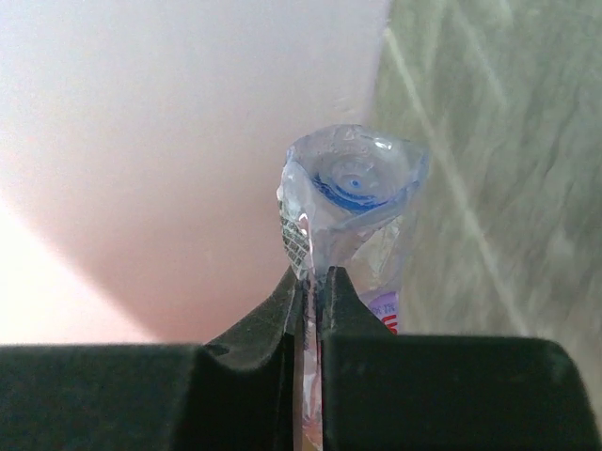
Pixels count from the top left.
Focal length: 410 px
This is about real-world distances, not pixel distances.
Next, the distance between the point at column 229, row 98 and the point at column 568, row 283. Answer in a sentence.
Answer:
The distance from the point at column 229, row 98 to the point at column 568, row 283 is 176 millimetres.
Straight-line distance, the point at column 125, row 181 to the point at column 120, row 421? Answer in a sentence.
Answer:
From the point at column 125, row 181 to the point at column 120, row 421 it is 236 millimetres.
Please tell me whether the point at column 601, row 153 or the point at column 229, row 98 is farther from the camera. Answer in a sentence.
Answer:
For the point at column 601, row 153 versus the point at column 229, row 98, the deeper object is the point at column 229, row 98.
Determine whether the point at column 96, row 254 is positioned farther from the camera than the point at column 125, row 181. Yes or no?
Answer:
yes
From where this photo was taken, how far away is the point at column 568, row 283? Answer in a sentence.
Answer:
The estimated depth of the point at column 568, row 283 from the camera is 122 millimetres.
How far would I have to move to get from the point at column 96, row 254 to the point at column 524, row 259 in a straight line? Answer in a sentence.
Answer:
Measured in 3D, the distance from the point at column 96, row 254 to the point at column 524, row 259 is 264 millimetres.
Depth to the point at column 524, row 259, please. Answer in a sentence.
Answer:
The point at column 524, row 259 appears at a camera distance of 140 millimetres.
